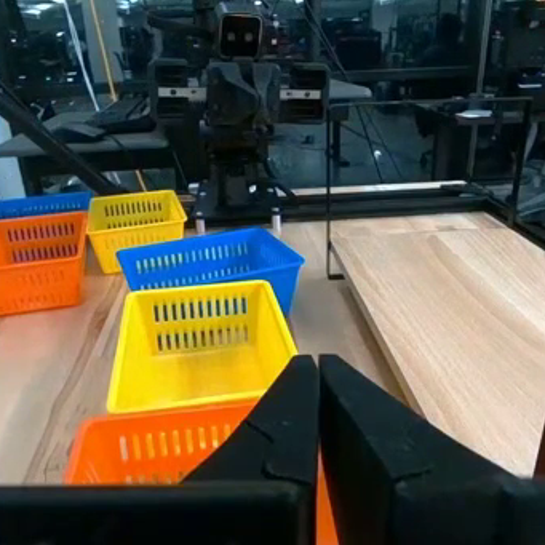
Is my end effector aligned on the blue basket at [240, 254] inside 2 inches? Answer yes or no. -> No
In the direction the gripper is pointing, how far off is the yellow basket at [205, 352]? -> ~11.5 inches
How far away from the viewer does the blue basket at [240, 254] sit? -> ~20.2 inches
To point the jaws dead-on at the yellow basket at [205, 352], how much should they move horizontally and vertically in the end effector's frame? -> Left 2.5 inches, then down 5.8 inches
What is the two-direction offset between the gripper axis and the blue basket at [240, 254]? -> Left 1.5 inches, then down 3.7 inches
